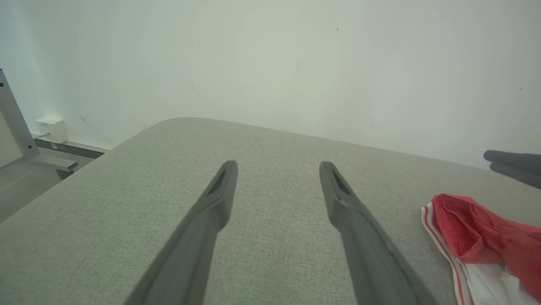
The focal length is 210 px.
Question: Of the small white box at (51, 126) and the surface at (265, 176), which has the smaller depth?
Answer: surface at (265, 176)

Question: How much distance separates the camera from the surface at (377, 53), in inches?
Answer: 21.8

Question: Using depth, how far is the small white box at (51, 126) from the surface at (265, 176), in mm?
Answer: 944

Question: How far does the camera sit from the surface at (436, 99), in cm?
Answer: 59.1

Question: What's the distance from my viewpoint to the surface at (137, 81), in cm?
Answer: 66.2

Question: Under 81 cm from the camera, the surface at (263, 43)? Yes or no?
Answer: Yes

